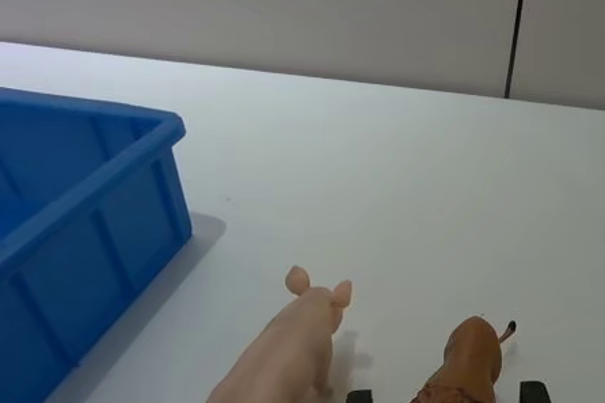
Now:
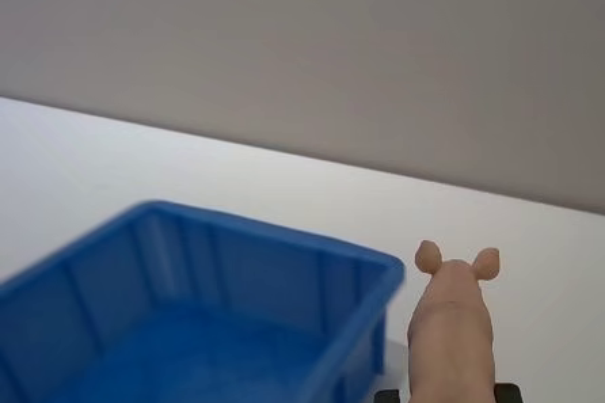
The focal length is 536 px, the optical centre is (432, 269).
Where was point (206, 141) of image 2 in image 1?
[22, 48]
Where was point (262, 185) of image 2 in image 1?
[84, 86]
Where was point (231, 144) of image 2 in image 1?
[52, 49]
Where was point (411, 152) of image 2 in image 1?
[249, 43]
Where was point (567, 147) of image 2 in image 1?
[404, 21]
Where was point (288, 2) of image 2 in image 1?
out of view
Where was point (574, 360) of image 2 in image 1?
[394, 216]
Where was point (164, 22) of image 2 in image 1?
out of view
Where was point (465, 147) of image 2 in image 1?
[303, 31]
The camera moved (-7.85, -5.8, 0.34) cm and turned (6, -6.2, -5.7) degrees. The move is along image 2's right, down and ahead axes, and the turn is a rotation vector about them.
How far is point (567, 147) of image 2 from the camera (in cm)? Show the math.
Same point in image 1: (404, 21)
Lens distortion: small
With the camera's turn undone = (404, 21) rotated by (-6, 6.2, 5.7) degrees = (483, 87)
Parallax in x = 483 − 567 = -84 px
Pixels from centre = 483 − 432 = 51 px
Depth = (focal length × move right − pixels from centre × move ahead) ÷ parallax = (536 × (-7.85) − 51 × 0.34) ÷ (-84) = (-4207.6 − 17.34) ÷ (-84) = -4224.94 ÷ (-84) = 50.3 cm
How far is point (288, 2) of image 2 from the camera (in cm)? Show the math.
Same point in image 1: out of view, so can't triangulate
Depth by eye ≈ 49.6 cm
